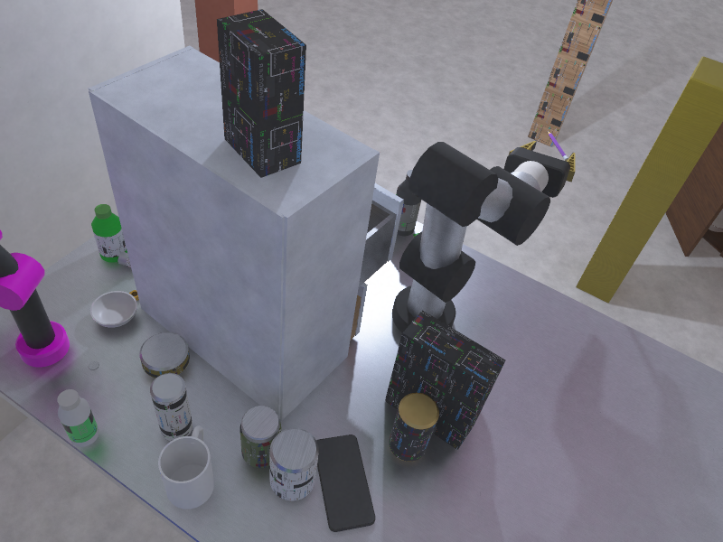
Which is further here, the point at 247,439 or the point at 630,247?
the point at 630,247

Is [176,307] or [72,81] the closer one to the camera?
[176,307]

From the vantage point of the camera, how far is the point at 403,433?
1.01 metres

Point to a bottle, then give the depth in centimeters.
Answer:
(107, 234), 123.9 centimeters

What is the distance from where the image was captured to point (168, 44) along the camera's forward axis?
1.52 meters

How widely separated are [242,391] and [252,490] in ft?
0.61

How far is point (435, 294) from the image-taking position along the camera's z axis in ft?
3.75

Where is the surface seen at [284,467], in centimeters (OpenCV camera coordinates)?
(-11.4, 29.1, 92.3)

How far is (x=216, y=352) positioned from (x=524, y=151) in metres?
0.69

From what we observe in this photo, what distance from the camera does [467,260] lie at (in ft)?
3.67

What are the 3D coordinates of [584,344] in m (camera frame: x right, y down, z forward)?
(0.459, 0.152, 1.284)

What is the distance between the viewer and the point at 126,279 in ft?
4.17

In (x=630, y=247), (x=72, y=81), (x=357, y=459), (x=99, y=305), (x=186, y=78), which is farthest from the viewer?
(x=630, y=247)

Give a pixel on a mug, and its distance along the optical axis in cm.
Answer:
[187, 466], 101.7 cm

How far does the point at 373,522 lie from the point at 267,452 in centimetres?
20.1

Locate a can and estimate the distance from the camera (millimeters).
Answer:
(293,463), 929 millimeters

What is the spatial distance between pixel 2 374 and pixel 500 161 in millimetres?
2181

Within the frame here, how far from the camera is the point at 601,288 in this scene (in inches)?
87.44

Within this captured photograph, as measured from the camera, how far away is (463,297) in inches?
52.59

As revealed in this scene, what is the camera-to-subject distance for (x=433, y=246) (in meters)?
1.08
